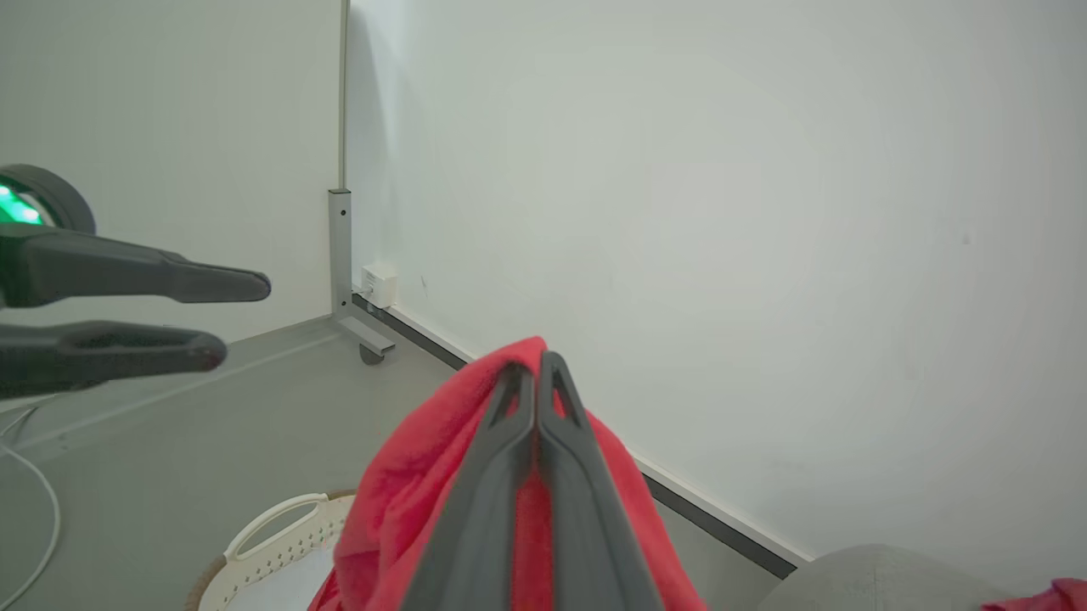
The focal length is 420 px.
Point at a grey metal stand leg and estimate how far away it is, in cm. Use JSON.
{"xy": [375, 344], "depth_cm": 93.2}
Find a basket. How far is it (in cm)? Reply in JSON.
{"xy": [239, 569], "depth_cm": 42.4}
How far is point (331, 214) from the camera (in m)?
0.86
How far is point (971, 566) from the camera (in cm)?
54.1
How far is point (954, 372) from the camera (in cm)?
49.7
